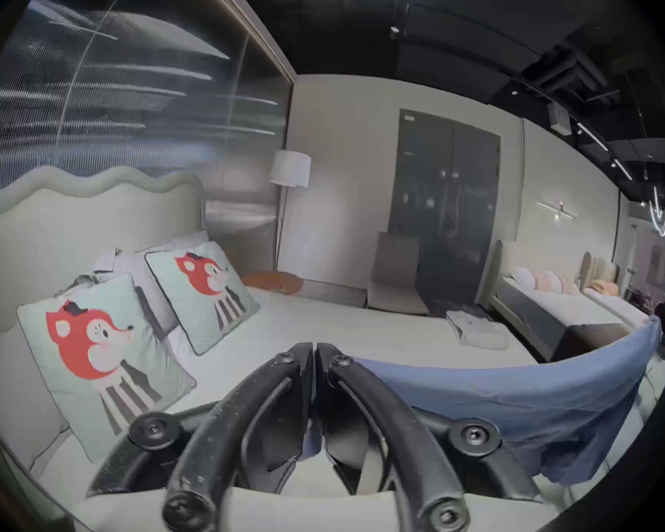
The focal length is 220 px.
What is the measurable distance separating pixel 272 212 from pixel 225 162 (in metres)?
1.014

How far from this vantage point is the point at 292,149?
7.831 feet

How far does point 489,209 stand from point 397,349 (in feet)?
8.380

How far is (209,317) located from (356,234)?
210.7 centimetres

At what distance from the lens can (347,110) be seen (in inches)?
86.44

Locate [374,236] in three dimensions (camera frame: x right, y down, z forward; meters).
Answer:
(0.514, -0.359, 2.581)

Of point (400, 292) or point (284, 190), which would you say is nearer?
point (400, 292)

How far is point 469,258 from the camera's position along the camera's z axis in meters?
2.529

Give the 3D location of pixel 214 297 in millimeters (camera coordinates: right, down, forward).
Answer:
(-456, 129, 758)

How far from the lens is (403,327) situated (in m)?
1.012

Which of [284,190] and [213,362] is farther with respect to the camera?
[284,190]

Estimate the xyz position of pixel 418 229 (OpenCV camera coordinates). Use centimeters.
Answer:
(106.0, -43.1, 251.0)

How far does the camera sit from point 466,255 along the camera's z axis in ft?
8.275

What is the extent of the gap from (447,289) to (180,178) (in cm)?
306.4

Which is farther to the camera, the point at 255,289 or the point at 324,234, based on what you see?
the point at 324,234

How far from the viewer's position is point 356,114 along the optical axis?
2.201 m

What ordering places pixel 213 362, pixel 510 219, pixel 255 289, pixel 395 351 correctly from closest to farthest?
pixel 213 362 → pixel 395 351 → pixel 255 289 → pixel 510 219

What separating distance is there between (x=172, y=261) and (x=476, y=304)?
335.9cm

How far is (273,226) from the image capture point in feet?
8.114

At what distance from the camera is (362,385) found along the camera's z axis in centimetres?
7.4

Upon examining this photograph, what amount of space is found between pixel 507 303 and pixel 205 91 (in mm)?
3493

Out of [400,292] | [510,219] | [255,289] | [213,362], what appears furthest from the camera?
[510,219]

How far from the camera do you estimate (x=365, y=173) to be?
239.2 centimetres
